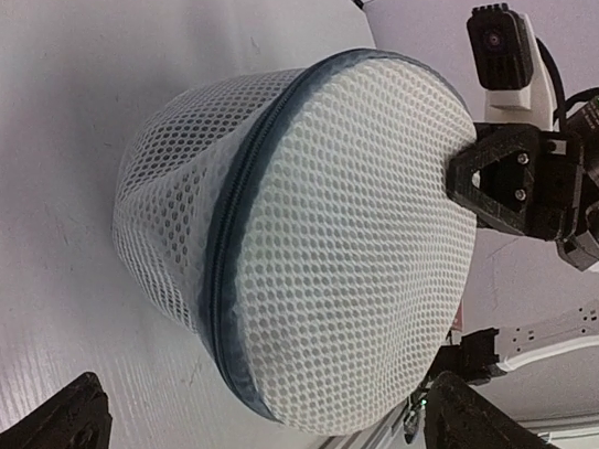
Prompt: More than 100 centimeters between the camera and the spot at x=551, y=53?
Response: Nope

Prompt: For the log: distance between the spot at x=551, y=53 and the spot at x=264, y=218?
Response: Straight-line distance, the spot at x=551, y=53 to the spot at x=264, y=218: 83.3 centimeters.

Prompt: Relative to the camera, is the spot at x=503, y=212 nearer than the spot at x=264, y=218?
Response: Nope

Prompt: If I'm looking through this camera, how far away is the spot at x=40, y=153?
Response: The distance between the lens and the spot at x=40, y=153 is 17.0 centimeters.

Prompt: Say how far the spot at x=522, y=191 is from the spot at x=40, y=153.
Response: The direct distance between the spot at x=522, y=191 and the spot at x=40, y=153 works out to 27.9 centimeters.

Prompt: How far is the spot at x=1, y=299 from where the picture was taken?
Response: The range from the camera to the spot at x=1, y=299 is 14.2 centimeters.

